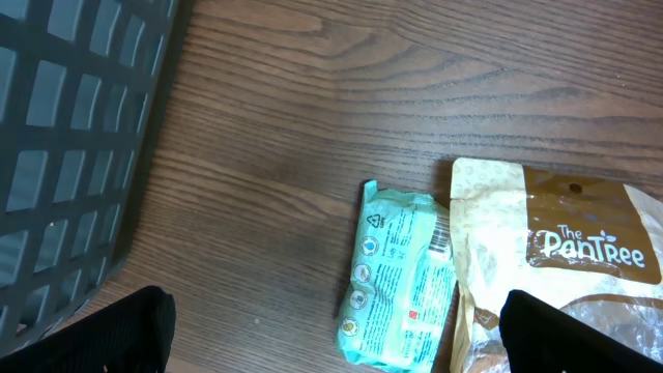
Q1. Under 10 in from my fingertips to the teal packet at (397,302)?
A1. Yes.

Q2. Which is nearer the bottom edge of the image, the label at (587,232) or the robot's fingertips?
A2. The robot's fingertips.

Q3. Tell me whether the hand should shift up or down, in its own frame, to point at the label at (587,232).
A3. Down.

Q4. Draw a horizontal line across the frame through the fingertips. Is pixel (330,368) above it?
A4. No.

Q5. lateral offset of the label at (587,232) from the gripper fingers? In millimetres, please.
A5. Right by 151 mm.

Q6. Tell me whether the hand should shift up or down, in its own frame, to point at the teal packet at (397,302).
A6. Down.

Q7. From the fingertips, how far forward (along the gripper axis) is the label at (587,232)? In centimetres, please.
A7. About 9.4 cm.

